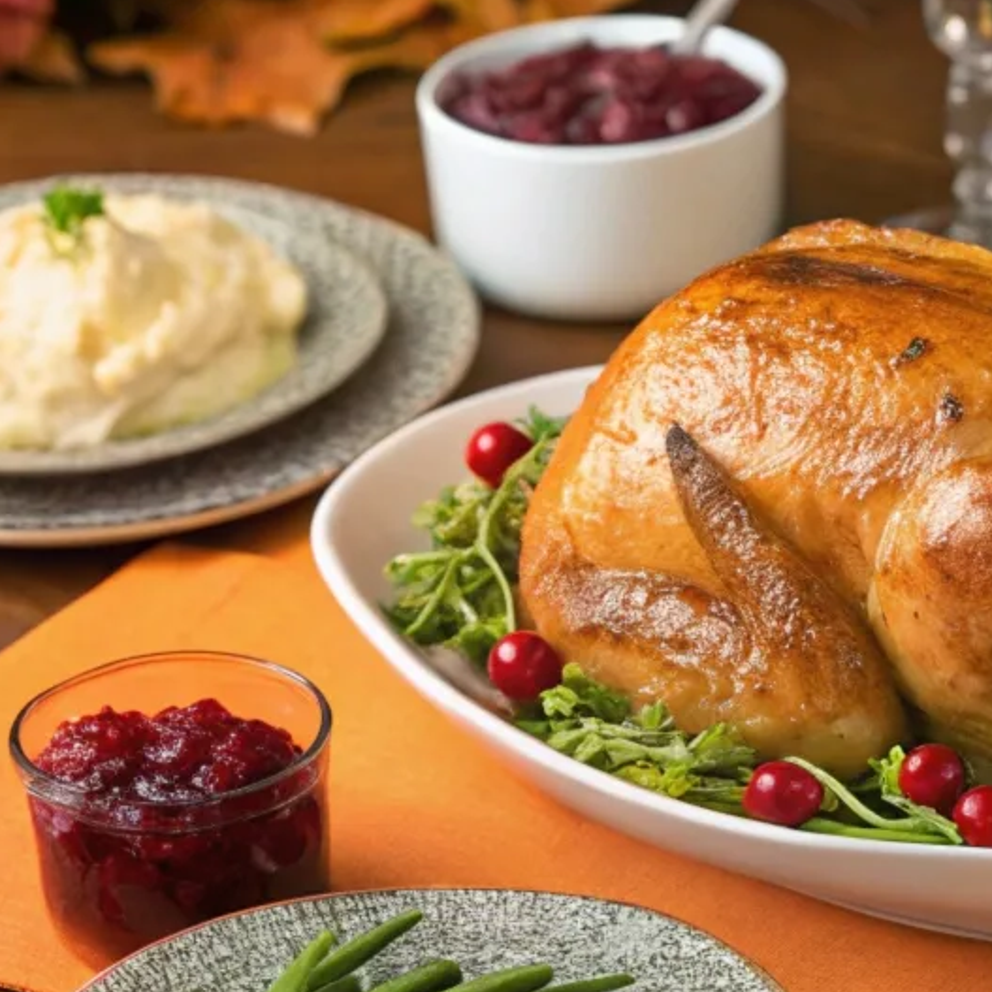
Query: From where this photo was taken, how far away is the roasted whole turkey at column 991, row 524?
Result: about 101.0 cm
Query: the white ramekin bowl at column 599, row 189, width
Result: about 10.5 cm
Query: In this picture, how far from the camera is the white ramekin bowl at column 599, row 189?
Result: about 139.1 cm
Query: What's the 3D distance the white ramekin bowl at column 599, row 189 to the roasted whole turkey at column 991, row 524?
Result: about 41.4 cm
